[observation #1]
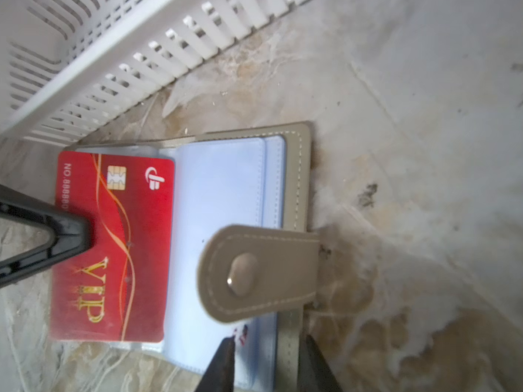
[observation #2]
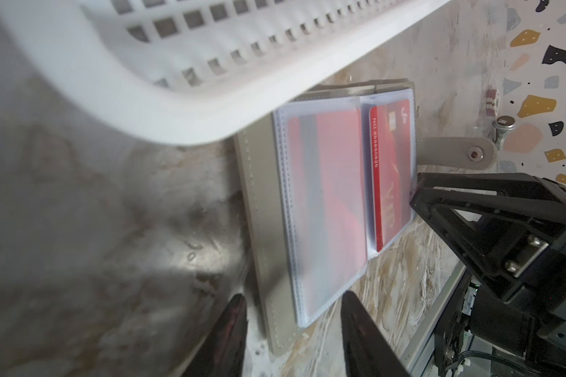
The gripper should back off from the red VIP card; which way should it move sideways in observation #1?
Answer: right
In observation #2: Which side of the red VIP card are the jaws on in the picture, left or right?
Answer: left
